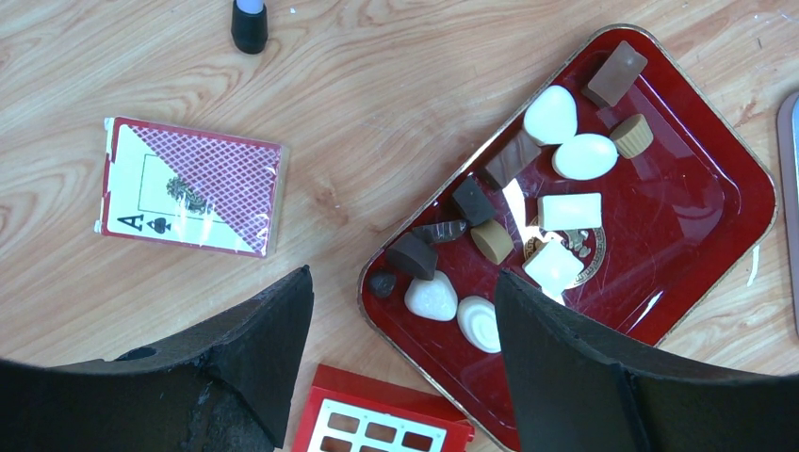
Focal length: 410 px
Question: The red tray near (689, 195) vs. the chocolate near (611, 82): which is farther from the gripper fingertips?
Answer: red tray

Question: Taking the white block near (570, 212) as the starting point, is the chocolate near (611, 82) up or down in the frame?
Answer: up

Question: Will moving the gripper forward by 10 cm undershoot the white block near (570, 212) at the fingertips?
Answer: no

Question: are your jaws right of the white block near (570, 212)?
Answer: no

